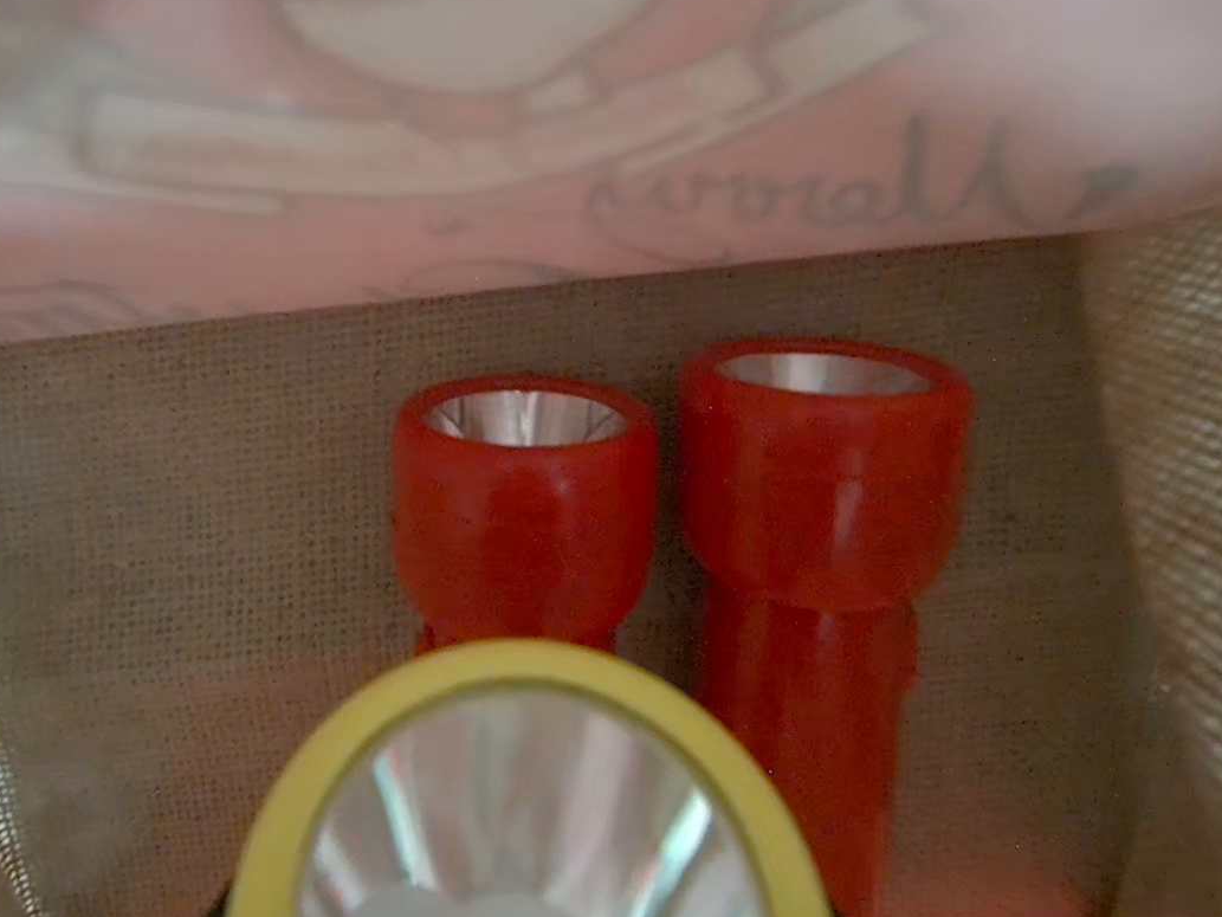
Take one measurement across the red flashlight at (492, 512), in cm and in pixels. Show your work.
Actual size: about 4.3 cm
Edges: (394, 512), (654, 512)
Apparent size = 654 - 394 = 260 px
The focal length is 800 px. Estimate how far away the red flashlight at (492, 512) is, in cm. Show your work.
Distance from the camera = focal length * actual size / apparent size = 800 * 4.3 / 260 = 13.2 cm
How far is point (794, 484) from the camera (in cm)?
12.3
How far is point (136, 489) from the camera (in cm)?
16.1
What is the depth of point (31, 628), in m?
0.167
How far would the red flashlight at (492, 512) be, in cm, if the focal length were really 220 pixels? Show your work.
Distance from the camera = focal length * actual size / apparent size = 220 * 4.3 / 260 = 3.6 cm
